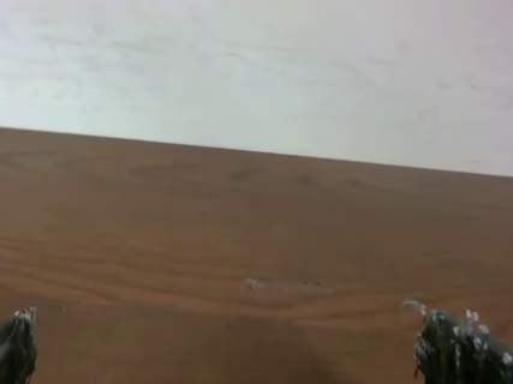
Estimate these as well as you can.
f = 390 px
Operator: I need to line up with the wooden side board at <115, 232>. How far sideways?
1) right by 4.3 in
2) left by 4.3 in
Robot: 2) left by 4.3 in
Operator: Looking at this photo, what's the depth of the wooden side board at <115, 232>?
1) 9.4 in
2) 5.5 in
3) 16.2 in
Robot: 3) 16.2 in
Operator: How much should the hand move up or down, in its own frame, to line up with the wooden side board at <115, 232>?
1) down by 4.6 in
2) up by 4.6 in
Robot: 1) down by 4.6 in
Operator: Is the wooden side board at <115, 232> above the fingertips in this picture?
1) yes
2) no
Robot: 1) yes
